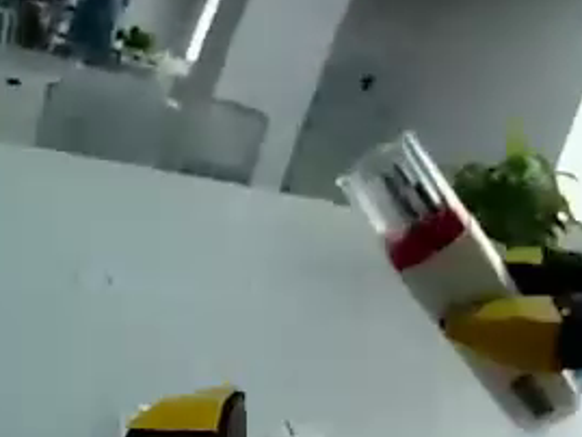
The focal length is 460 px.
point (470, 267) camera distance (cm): 18
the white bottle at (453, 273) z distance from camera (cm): 18
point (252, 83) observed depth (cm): 281
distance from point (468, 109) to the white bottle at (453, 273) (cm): 276
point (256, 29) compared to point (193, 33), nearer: point (256, 29)
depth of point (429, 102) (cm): 288
